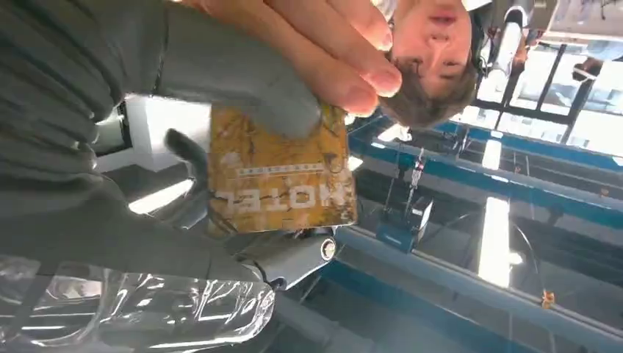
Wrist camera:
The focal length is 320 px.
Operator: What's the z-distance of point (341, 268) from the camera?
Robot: The camera is 6.1 feet from point (341, 268).
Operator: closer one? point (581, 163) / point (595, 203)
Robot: Point (595, 203) is in front.
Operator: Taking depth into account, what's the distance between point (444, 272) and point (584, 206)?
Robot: 4.2 feet or so.
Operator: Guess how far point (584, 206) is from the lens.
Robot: 7.0 feet or so.
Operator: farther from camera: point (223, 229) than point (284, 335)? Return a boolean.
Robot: false
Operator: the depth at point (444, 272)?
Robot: Estimated at 5.5 feet.
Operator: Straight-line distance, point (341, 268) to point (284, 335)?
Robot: Around 1.6 feet.
